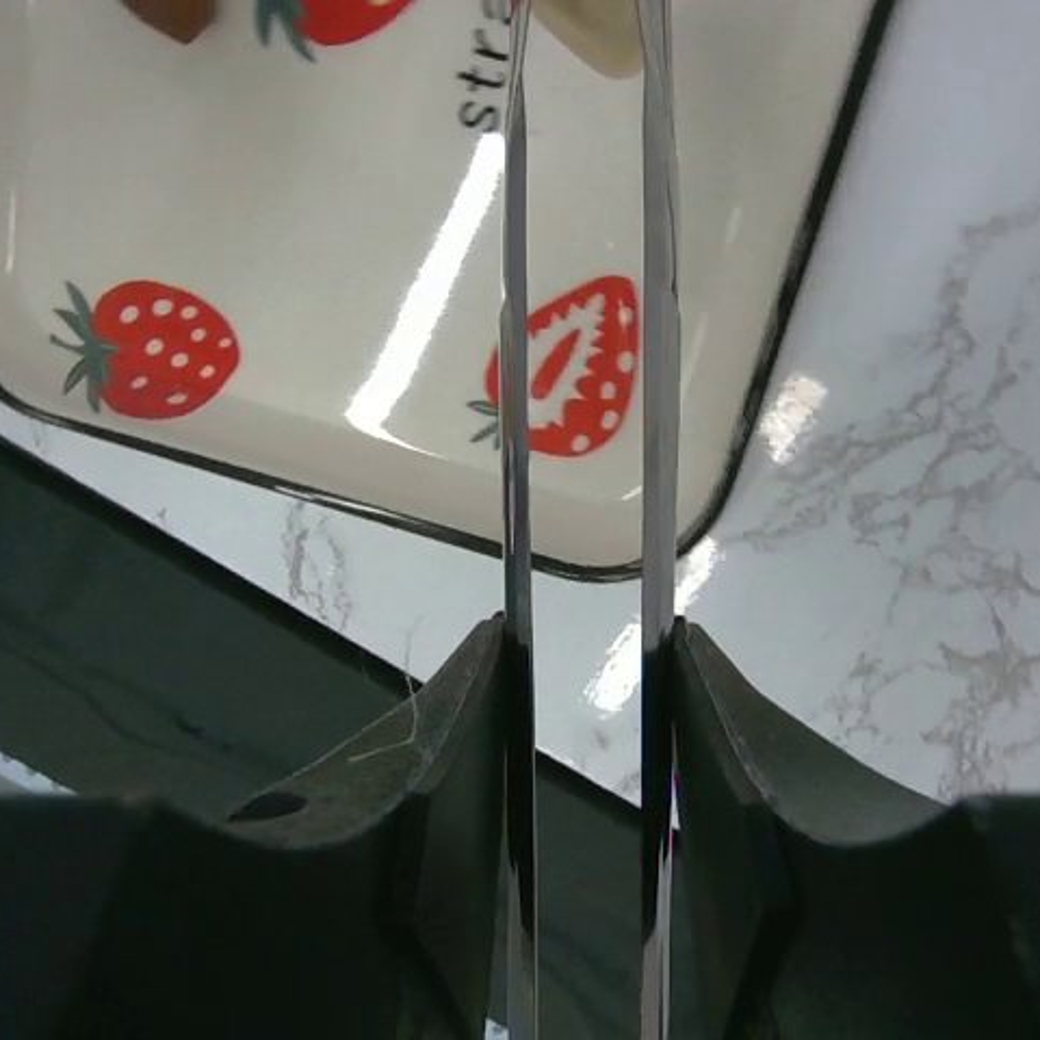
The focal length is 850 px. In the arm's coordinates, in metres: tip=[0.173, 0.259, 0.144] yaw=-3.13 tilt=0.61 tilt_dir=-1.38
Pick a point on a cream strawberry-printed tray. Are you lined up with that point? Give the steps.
Cream strawberry-printed tray: at (217, 248)
Spot straight below the gripper: (640, 481)
Error right in the image ≈ -0.134 m
Error up in the image ≈ 0.073 m
Image right, in the arm's axes = (cos(yaw), sin(yaw)) = (cos(-3.13), sin(-3.13)) = (-1.000, -0.012)
Image up, in the arm's axes = (-sin(yaw), cos(yaw)) = (0.012, -1.000)
Move = error right × image right + error up × image up = -0.134 × (-1.000, -0.012) + 0.073 × (0.012, -1.000) = (0.135, -0.071) m
New position = tip + move = (0.173, 0.259) + (0.135, -0.071) = (0.308, 0.188) m
Distance to move = √(0.135² + (-0.071)²) = 0.153 m
Lined up (within 0.02 m)? 0.153 ≥ 0.02, so no
